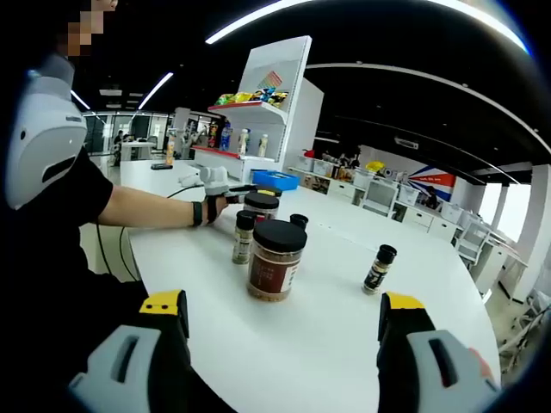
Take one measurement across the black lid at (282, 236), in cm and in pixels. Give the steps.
Real size ~ 7.7 cm
Edges: (254, 232), (306, 240)
Apparent size = sqrt((306 - 254)**2 + (240 - 232)**2) = 53 px
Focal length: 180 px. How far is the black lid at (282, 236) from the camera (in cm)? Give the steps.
Depth = focal length * real size / apparent size = 180 * 7.7 / 53 = 26.2 cm
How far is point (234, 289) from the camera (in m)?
0.290
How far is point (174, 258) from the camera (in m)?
0.317
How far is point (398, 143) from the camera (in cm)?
542.6
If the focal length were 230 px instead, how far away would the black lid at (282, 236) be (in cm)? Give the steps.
Depth = focal length * real size / apparent size = 230 * 7.7 / 53 = 33.4 cm
